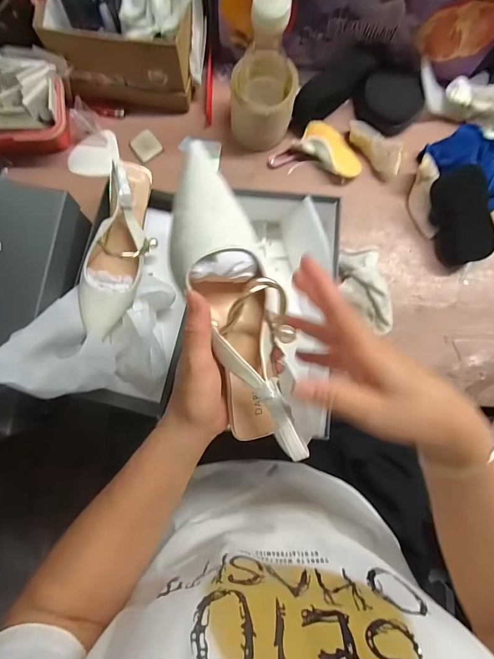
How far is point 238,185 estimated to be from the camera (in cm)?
53.0

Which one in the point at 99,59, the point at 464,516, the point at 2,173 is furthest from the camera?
the point at 2,173

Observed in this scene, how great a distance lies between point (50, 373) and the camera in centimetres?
35.9

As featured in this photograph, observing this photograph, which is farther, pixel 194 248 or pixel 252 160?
pixel 252 160

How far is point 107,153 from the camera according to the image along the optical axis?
53.0 cm

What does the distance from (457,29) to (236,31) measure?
28.9 cm

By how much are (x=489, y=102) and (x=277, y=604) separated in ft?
2.144

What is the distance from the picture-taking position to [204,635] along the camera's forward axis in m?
0.199

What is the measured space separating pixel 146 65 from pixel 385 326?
0.481m

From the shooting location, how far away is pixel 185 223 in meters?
0.258

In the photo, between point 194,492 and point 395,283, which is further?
point 395,283

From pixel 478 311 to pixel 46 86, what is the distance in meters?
0.666

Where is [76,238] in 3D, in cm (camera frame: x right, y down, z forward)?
(-22.9, -12.1, 46.4)

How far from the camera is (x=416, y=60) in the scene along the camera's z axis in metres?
0.514

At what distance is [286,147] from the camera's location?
0.536 metres

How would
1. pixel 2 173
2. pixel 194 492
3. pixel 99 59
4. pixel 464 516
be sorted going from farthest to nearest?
pixel 2 173 > pixel 99 59 > pixel 194 492 > pixel 464 516

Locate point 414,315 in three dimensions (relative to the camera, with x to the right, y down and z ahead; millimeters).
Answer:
(239, -20, 521)

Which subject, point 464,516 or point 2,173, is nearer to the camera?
point 464,516

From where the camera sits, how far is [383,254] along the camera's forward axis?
53.0 cm

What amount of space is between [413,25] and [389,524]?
0.638 meters

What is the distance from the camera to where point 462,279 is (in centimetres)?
53.2

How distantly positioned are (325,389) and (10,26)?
585 mm

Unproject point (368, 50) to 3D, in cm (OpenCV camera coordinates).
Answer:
(17.1, -39.5, 52.0)
